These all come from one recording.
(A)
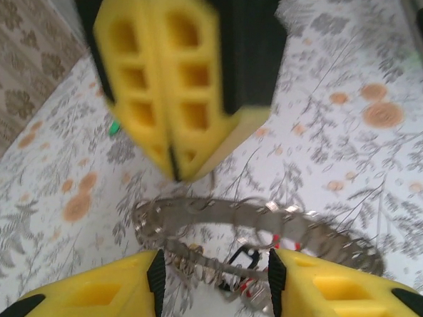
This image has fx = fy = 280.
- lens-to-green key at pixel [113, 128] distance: 18.2 in
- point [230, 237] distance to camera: 11.0 in
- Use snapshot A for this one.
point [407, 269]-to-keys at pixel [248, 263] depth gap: 1.7 in
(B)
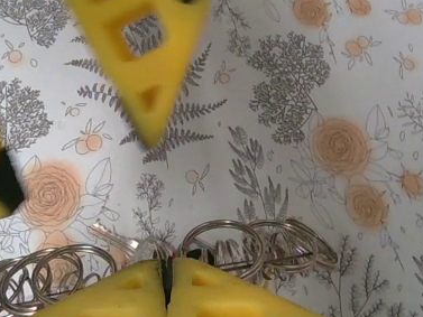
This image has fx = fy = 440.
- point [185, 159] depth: 11.3 in
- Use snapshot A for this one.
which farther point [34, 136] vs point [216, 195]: point [34, 136]
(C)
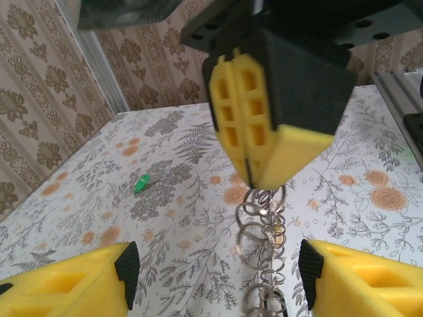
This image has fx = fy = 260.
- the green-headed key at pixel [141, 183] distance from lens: 18.5 in
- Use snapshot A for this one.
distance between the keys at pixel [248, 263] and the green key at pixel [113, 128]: 12.6 in
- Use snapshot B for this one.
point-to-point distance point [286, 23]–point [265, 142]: 3.7 in
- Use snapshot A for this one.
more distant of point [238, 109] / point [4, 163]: point [4, 163]
